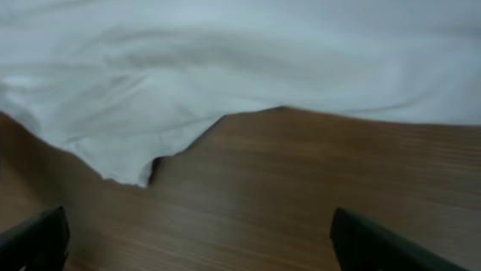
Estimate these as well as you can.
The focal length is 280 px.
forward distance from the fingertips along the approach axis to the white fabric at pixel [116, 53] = 0.24 m.
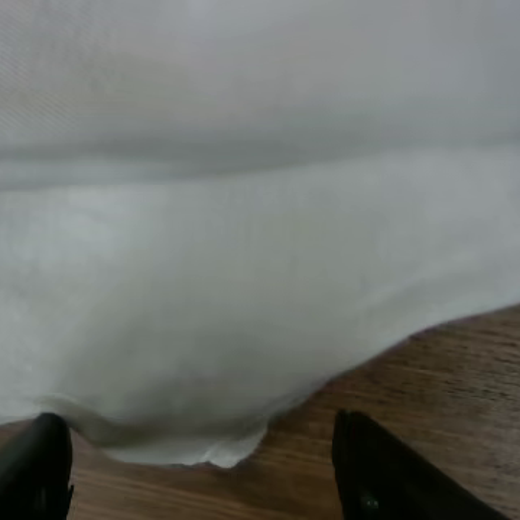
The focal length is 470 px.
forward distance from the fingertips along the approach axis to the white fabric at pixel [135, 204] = 0.03 m.
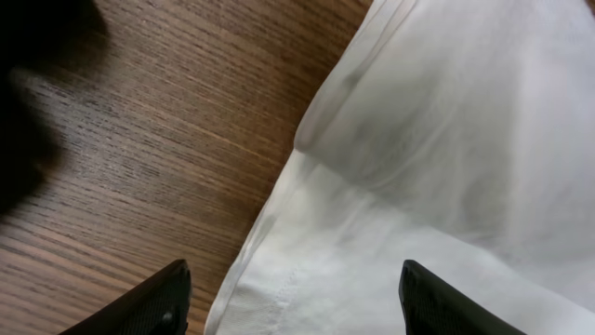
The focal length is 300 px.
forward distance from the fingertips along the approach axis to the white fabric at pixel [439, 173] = 0.03 m.
